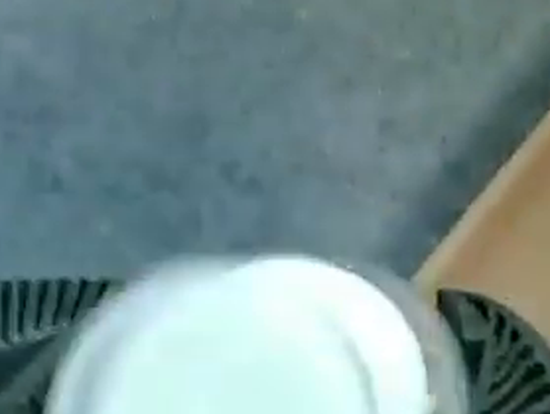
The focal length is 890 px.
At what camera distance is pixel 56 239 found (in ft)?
1.120

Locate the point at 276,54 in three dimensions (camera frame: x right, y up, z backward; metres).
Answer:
(0.001, 0.064, -0.369)

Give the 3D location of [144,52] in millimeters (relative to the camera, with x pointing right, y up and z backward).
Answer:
(-55, 65, -376)

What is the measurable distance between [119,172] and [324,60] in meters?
0.095

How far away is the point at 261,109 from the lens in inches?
14.07

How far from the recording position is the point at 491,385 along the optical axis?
4.11 inches

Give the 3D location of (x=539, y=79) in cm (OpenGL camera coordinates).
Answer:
(10.7, 5.1, -35.0)

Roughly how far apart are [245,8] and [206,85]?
0.138ft

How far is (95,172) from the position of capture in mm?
352

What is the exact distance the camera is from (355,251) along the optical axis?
0.326m

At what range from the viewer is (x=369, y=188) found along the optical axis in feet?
1.104

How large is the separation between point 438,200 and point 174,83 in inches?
4.69

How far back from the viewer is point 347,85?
0.358 meters

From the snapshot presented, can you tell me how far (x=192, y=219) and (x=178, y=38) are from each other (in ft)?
0.283

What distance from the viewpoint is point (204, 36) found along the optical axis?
0.376 m

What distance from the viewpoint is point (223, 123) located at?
35.6 centimetres
